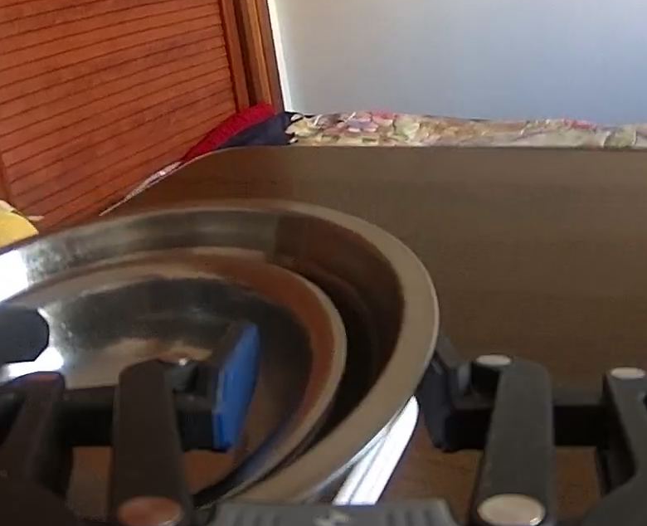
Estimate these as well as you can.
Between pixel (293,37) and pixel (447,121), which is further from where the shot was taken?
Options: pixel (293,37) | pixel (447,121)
pixel (293,37)
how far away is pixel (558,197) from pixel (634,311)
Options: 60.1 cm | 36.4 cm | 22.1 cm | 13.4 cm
13.4 cm
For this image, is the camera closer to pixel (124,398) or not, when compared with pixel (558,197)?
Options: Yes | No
Yes
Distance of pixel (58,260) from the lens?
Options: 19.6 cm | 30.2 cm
19.6 cm
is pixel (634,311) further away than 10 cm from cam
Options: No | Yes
Yes
